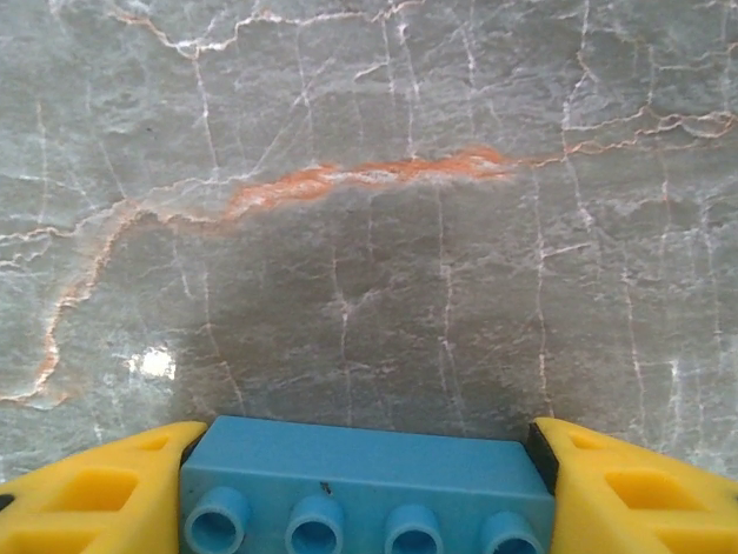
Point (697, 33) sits 0.082 metres from the camera.
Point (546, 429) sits 0.088 metres from the camera.
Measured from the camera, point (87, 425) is 0.097 metres away.
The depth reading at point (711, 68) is 0.083 metres.
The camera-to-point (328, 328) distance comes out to 0.092 metres.
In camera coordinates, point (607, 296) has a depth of 0.090 metres.
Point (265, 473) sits 0.077 metres from the camera.
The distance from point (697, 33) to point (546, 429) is 0.078 metres.
